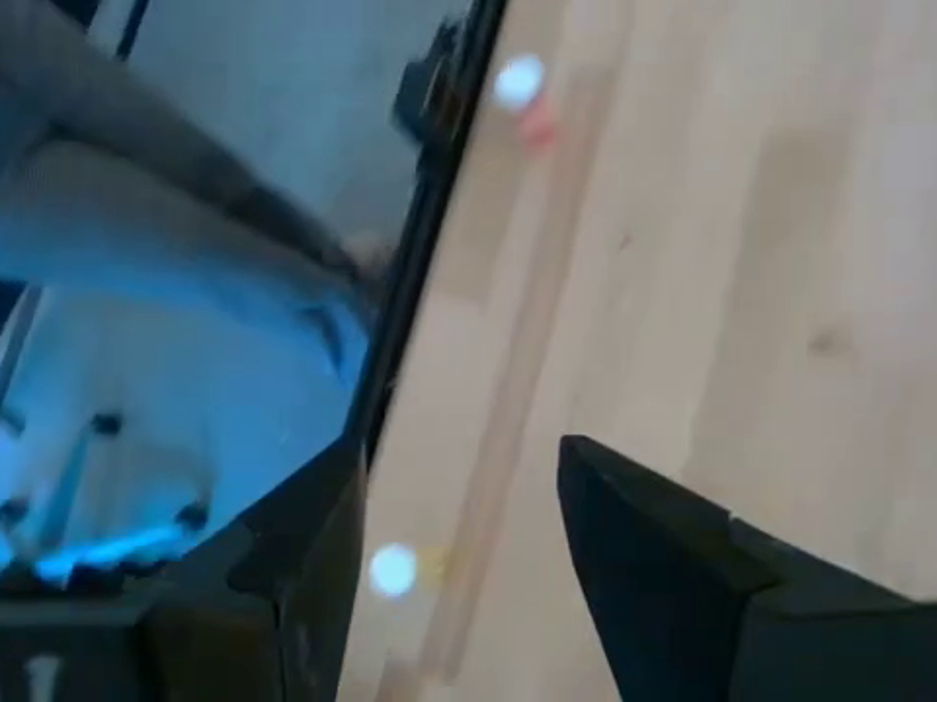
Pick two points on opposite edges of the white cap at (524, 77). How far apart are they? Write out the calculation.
True size ~ 3.6 cm
Edge pixels: (498, 103), (541, 61)
Apparent size = sqrt((541 - 498)**2 + (103 - 61)**2) = 60 px
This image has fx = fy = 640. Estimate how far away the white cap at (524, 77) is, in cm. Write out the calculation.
Depth = focal length * true size / apparent size = 640 * 3.6 / 60 = 38.4 cm
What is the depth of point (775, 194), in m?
0.362
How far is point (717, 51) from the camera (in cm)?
39.6
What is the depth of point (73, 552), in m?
1.581
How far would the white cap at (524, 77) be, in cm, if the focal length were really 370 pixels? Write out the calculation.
Depth = focal length * true size / apparent size = 370 * 3.6 / 60 = 22.2 cm
